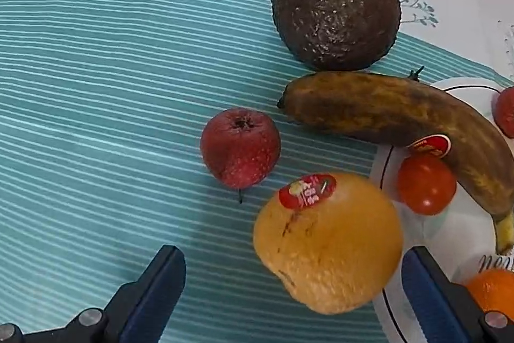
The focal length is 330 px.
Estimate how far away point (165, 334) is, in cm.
12.4
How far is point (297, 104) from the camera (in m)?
0.14
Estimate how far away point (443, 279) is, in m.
0.09
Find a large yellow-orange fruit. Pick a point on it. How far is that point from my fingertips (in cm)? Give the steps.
Where the fingertips would meet: pixel (289, 250), depth ≈ 13.1 cm
Large yellow-orange fruit: pixel (328, 235), depth ≈ 10.1 cm
Forward = object depth − fingertip depth = 10.1 − 13.1 = -3.0 cm
Right of the fingertips ≈ 1.2 cm
Down from the fingertips ≈ -1.3 cm
Distance = √(forward² + right² + down²) = √((-3.0)² + 1.2² + (-1.3)²) = 3.5 cm
